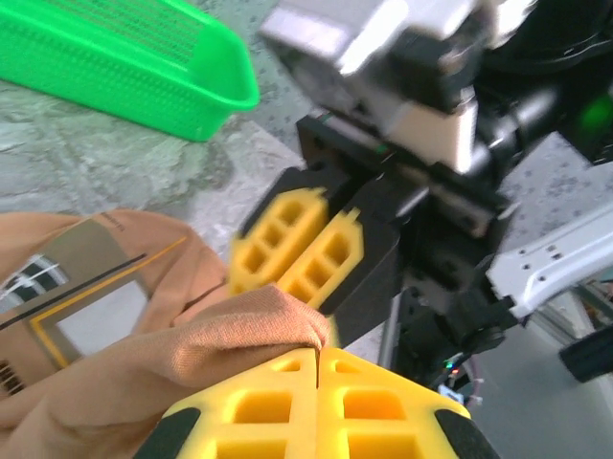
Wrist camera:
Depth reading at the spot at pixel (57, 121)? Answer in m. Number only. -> 0.421
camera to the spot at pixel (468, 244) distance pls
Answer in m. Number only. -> 0.146
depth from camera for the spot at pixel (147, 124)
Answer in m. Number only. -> 0.492
